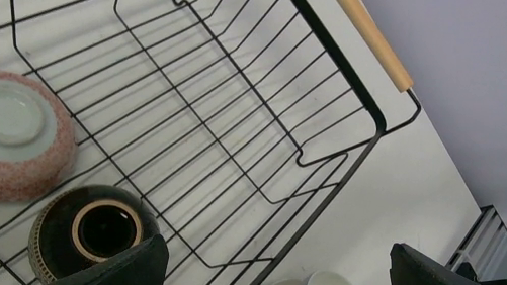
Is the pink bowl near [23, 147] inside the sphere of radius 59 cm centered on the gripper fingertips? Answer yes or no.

yes

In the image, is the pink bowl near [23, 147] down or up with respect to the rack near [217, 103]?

down

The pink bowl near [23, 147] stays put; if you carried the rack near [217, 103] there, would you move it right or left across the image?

left

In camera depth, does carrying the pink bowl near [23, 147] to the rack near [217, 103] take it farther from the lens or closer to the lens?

farther

